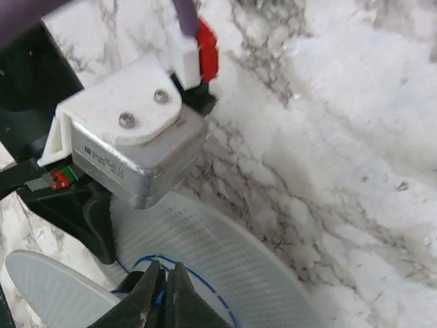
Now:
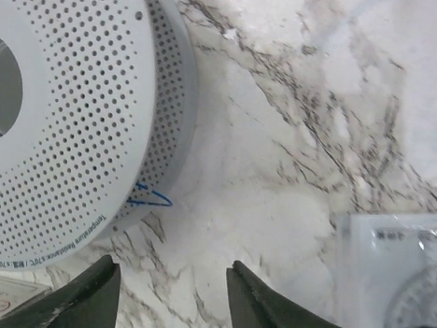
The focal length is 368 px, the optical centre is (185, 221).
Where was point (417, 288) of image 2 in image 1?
out of view
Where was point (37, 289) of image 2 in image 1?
out of view
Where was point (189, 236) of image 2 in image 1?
out of view
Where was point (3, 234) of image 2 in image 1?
out of view
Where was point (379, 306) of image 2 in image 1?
out of view
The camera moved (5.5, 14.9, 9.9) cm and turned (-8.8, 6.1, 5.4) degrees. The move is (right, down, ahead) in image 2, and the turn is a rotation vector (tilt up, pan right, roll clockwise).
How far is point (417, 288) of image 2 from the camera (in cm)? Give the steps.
In image 1: out of view, so can't triangulate
Estimated depth ≈ 19.9 cm
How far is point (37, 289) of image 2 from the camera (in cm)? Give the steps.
In image 1: out of view, so can't triangulate
Estimated depth ≈ 27.7 cm
